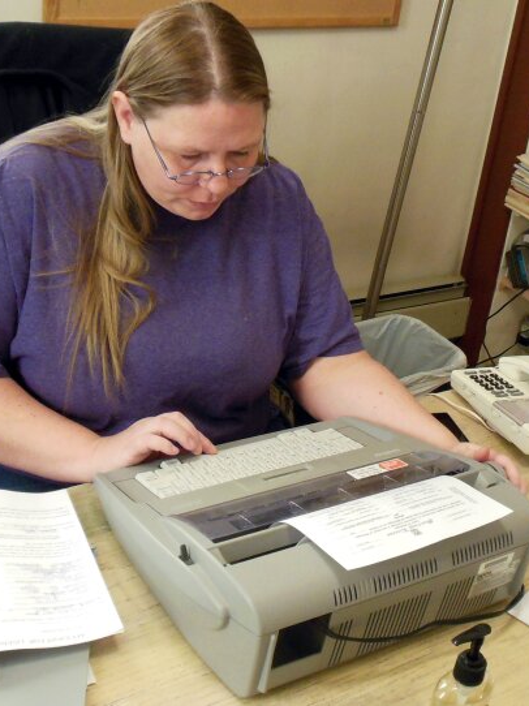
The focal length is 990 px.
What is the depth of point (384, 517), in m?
1.01
